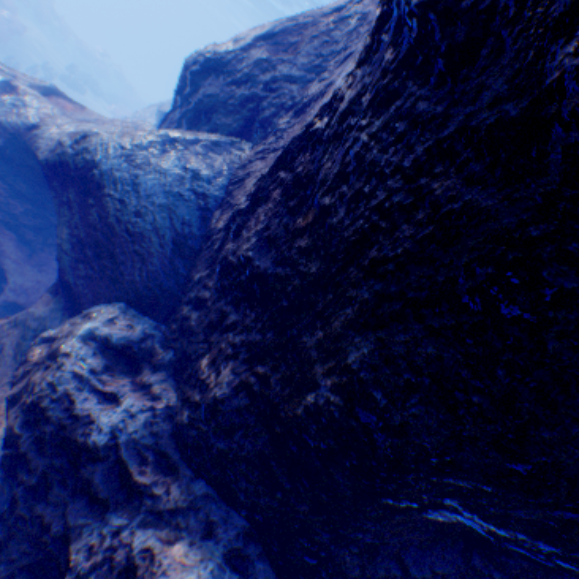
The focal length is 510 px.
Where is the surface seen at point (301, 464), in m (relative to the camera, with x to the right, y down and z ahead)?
(0.07, 0.84, 2.72)

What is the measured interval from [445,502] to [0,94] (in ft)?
24.6

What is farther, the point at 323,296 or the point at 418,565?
the point at 418,565

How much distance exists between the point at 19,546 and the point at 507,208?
3.43 m

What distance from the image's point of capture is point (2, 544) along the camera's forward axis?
3.58m

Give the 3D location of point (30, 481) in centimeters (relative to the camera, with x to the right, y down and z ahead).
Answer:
(-157, 113, 344)

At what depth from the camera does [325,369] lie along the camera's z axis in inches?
97.6

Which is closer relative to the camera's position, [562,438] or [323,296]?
[562,438]

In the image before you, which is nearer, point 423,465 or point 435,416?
point 435,416

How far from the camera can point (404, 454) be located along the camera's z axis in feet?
7.13

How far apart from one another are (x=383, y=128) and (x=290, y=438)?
160 cm

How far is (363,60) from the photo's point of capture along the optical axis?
93.1 inches

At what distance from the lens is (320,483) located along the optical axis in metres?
2.69

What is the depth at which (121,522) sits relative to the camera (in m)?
3.12

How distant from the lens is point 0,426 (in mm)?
4234

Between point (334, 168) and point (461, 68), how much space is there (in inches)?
33.4

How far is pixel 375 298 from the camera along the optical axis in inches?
83.4

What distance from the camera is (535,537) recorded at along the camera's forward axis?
222cm

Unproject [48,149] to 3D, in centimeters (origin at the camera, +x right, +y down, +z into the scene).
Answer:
(-258, -153, 540)

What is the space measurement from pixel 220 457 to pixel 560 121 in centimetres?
249

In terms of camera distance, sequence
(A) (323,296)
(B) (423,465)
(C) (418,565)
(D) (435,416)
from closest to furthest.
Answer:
(D) (435,416) → (B) (423,465) → (A) (323,296) → (C) (418,565)

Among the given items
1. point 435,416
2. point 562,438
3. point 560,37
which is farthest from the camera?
point 435,416

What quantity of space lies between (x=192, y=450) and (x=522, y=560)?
1.86m
